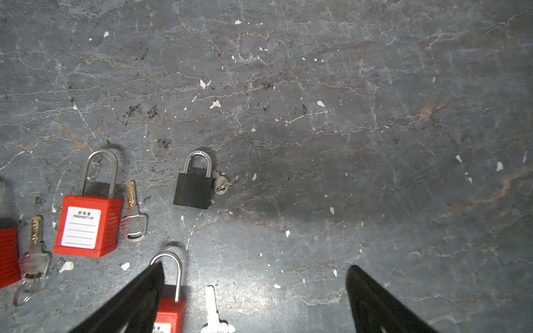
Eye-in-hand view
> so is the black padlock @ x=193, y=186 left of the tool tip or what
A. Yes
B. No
A. Yes
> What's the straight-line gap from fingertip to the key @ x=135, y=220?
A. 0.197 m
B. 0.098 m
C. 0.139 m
C. 0.139 m
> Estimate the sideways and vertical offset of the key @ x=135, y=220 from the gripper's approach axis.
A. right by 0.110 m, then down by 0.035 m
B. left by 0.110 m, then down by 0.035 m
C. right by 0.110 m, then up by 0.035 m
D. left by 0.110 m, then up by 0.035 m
B. left by 0.110 m, then down by 0.035 m
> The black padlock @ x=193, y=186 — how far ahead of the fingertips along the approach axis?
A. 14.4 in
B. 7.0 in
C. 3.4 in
C. 3.4 in
